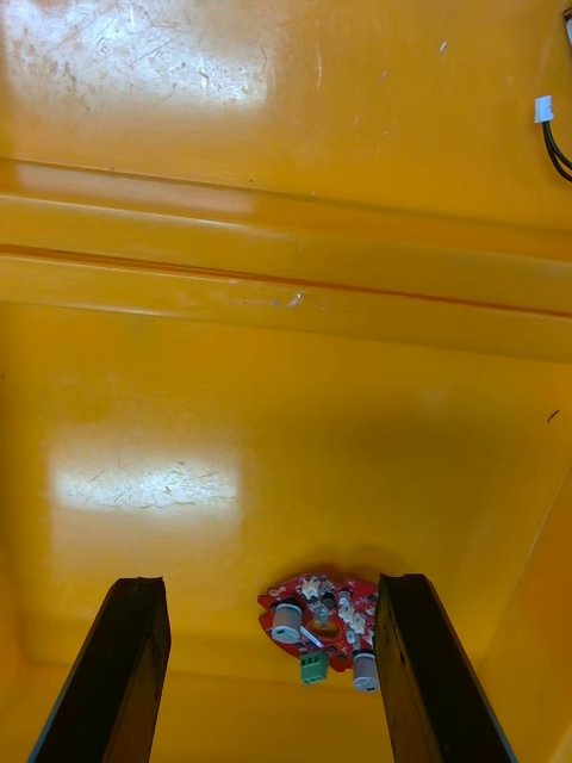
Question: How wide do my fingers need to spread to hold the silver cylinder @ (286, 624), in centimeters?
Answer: about 1.6 cm

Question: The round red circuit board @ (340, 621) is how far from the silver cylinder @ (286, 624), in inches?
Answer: about 1.3 in

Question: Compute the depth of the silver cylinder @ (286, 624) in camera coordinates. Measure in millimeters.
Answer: about 260 mm

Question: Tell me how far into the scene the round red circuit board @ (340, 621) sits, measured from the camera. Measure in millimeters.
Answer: about 268 mm

